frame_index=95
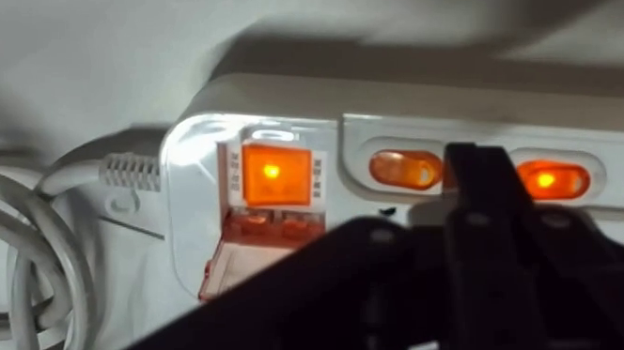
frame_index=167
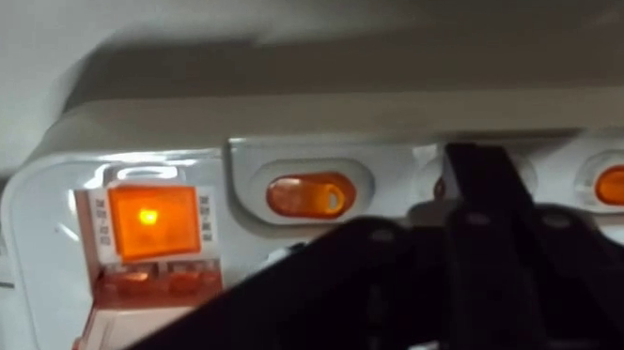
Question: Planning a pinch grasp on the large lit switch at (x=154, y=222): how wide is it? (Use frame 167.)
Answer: 21 mm

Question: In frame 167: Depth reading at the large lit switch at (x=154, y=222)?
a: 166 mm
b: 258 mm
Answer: a

